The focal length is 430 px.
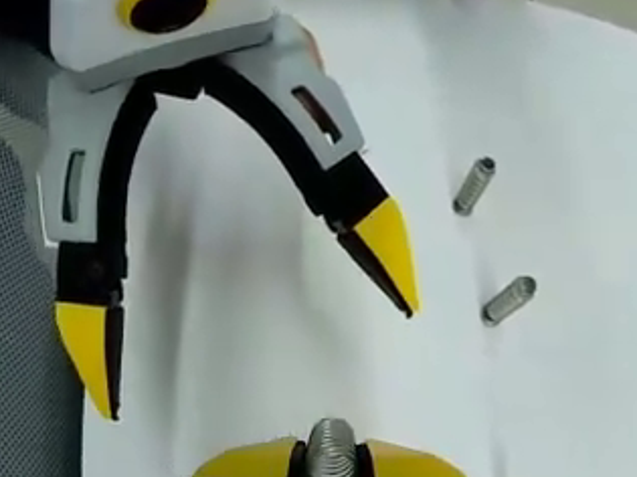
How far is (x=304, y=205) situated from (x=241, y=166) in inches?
2.39

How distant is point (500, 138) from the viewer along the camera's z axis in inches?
13.87

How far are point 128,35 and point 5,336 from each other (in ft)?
0.717

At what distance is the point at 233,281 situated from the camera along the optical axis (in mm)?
282

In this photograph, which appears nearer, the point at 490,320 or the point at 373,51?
the point at 490,320

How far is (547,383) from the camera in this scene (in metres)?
0.253

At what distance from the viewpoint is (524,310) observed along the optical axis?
0.912 ft

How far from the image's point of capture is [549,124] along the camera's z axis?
1.203 feet

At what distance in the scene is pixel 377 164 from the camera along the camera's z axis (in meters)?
0.331

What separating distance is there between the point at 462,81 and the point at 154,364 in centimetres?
36.5

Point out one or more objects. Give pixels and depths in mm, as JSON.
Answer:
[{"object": "spring", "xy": [334, 457], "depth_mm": 112}]

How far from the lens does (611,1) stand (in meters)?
2.071

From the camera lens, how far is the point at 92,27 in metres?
0.097

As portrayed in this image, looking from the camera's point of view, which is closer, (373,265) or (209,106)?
(373,265)

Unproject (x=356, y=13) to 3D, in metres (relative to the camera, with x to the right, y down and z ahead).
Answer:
(0.042, -0.254, 0.433)

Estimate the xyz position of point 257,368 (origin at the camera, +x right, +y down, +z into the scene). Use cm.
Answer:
(-3.8, 8.1, 25.5)

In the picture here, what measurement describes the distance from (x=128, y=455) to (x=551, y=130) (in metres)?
0.443

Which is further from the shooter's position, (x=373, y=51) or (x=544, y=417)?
(x=373, y=51)
